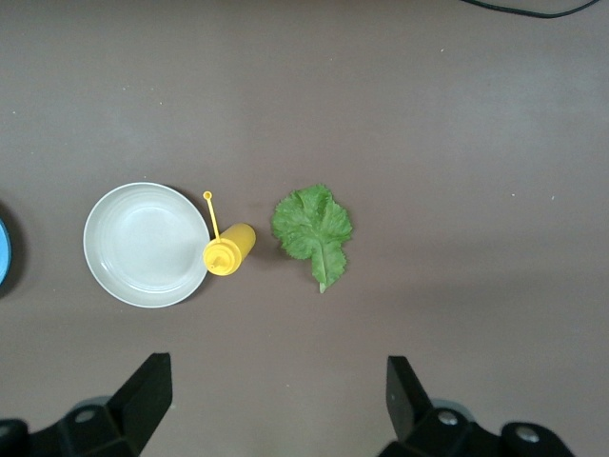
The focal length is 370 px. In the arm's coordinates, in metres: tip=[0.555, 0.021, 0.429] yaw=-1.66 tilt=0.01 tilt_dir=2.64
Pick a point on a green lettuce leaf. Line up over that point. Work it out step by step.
Green lettuce leaf: pixel (311, 226)
Going straight down, the gripper lands at: (298, 235)
Error right in the picture ≈ 0.020 m
Error up in the picture ≈ 0.015 m
Picture right, in the arm's axes = (cos(yaw), sin(yaw)) = (cos(-1.66), sin(-1.66)) = (-0.089, -0.996)
Picture up, in the arm's axes = (-sin(yaw), cos(yaw)) = (0.996, -0.089)
Move = error right * picture right + error up * picture up = 0.020 * (-0.089, -0.996) + 0.015 * (0.996, -0.089) = (0.013, -0.021) m
Target = tip + move = (0.555, 0.021) + (0.013, -0.021) = (0.568, 0.000) m
Distance to move = sqrt(0.013^2 + (-0.021)^2) = 0.025 m
Lined up to begin with (within 0.02 m)? 0.025 >= 0.02, so no
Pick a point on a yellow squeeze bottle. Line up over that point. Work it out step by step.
Yellow squeeze bottle: pixel (225, 252)
Going straight down, the gripper lands at: (298, 235)
Error right in the picture ≈ -0.085 m
Error up in the picture ≈ -0.002 m
Picture right, in the arm's axes = (cos(yaw), sin(yaw)) = (cos(-1.66), sin(-1.66)) = (-0.089, -0.996)
Picture up, in the arm's axes = (-sin(yaw), cos(yaw)) = (0.996, -0.089)
Move = error right * picture right + error up * picture up = -0.085 * (-0.089, -0.996) + (-0.002) * (0.996, -0.089) = (0.006, 0.085) m
Target = tip + move = (0.555, 0.021) + (0.006, 0.085) = (0.561, 0.106) m
Distance to move = sqrt(0.006^2 + 0.085^2) = 0.085 m
Lined up to begin with (within 0.02 m)? 0.085 >= 0.02, so no
